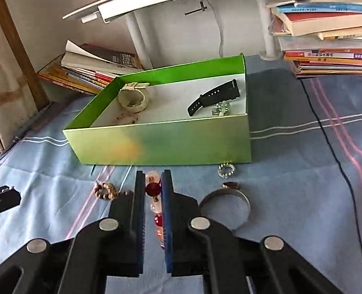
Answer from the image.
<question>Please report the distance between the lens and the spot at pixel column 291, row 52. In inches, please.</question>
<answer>16.6 inches.</answer>
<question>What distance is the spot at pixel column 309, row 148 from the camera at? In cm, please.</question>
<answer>28.3 centimetres.</answer>
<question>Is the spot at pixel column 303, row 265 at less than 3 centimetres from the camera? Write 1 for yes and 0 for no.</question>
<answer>0</answer>
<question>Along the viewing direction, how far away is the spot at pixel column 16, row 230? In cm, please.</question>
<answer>28.0 centimetres.</answer>
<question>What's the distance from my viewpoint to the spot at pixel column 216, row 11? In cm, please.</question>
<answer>55.7 centimetres.</answer>
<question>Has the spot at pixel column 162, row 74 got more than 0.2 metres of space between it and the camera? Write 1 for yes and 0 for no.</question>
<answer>1</answer>
